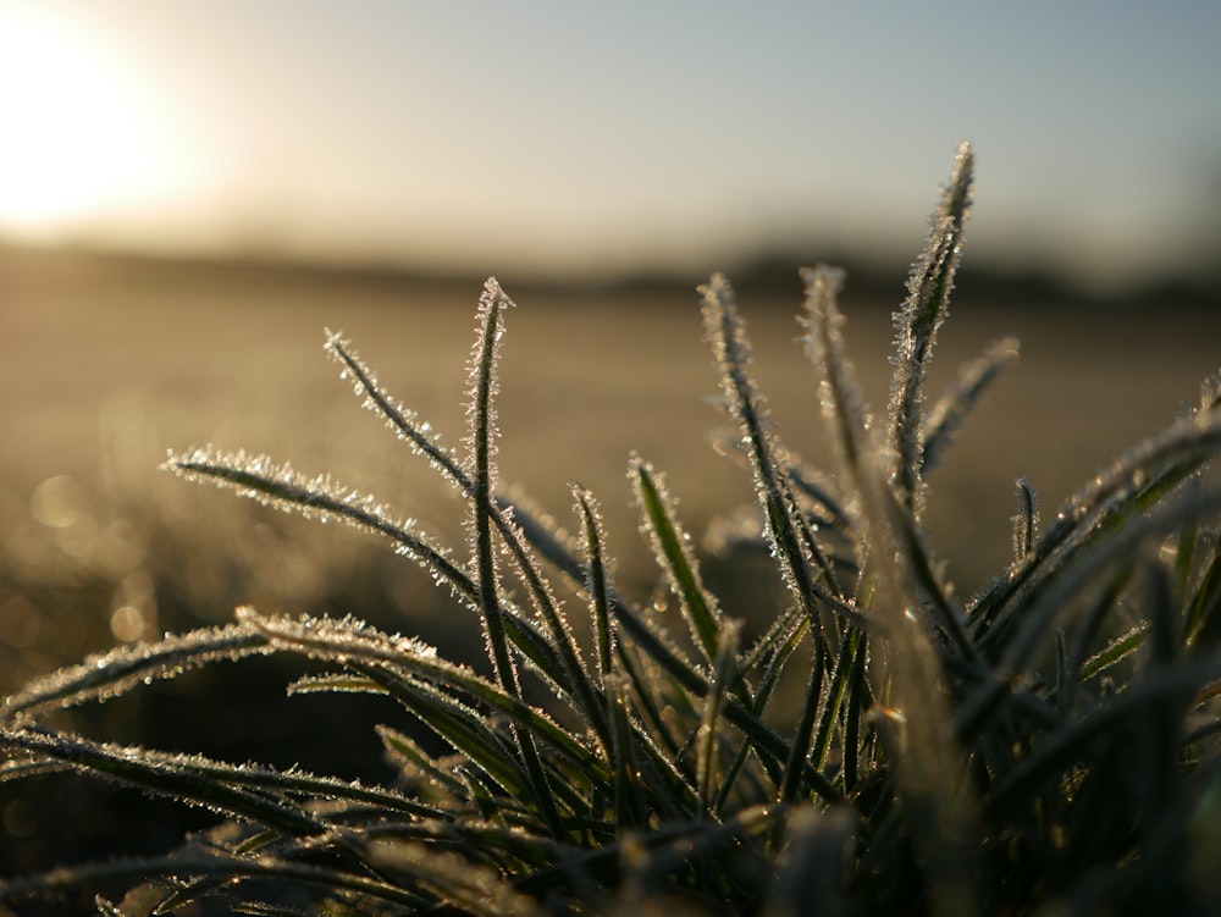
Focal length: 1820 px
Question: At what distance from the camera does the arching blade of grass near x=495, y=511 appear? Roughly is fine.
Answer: 160 millimeters

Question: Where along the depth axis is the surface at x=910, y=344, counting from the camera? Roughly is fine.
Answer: 158 millimeters

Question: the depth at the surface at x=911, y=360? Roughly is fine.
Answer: 158 millimeters

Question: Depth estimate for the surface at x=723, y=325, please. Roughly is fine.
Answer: 153 millimeters

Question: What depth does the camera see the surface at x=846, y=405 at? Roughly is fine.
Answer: 138 millimeters

